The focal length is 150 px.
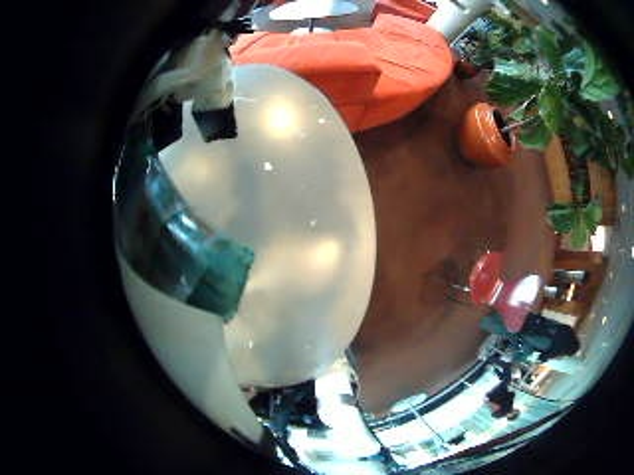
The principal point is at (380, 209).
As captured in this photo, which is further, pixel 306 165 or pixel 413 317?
pixel 413 317

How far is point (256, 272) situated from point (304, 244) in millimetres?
110

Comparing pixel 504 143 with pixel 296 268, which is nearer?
pixel 296 268

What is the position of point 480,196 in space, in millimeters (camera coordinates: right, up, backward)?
(1157, 144, -1523)

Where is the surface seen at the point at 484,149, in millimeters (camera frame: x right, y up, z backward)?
(900, 520, -1070)

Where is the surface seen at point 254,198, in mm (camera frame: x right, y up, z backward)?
(-225, 19, -214)

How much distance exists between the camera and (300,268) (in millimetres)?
236

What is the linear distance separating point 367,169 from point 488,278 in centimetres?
126.6

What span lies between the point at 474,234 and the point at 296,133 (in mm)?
1758

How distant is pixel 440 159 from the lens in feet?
4.345

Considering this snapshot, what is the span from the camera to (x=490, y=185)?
5.301 ft

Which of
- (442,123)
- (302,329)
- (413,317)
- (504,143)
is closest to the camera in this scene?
(302,329)

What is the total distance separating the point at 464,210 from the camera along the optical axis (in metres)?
1.410

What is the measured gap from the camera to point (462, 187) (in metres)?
1.415

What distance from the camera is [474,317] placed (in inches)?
57.75

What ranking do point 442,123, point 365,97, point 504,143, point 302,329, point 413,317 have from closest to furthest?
point 302,329 → point 365,97 → point 504,143 → point 413,317 → point 442,123

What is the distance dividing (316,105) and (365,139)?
886 millimetres

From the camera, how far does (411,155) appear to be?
121.2 cm

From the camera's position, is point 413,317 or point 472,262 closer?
point 413,317

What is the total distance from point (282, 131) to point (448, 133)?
1611 mm

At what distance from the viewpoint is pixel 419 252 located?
1.196 metres

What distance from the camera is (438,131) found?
52.79 inches

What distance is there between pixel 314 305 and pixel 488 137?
4.844 ft
